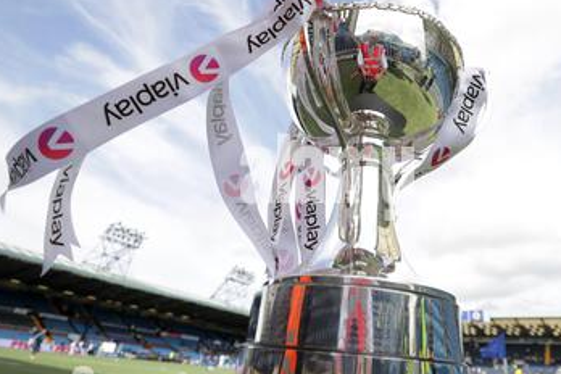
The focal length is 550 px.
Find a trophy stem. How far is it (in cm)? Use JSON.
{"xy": [363, 210], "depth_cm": 66.1}
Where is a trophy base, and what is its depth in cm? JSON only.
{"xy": [350, 353], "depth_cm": 51.2}
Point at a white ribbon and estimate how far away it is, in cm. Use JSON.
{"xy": [152, 95], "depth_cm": 63.6}
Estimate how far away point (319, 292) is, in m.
0.548
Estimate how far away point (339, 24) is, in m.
0.688
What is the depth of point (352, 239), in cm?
64.9
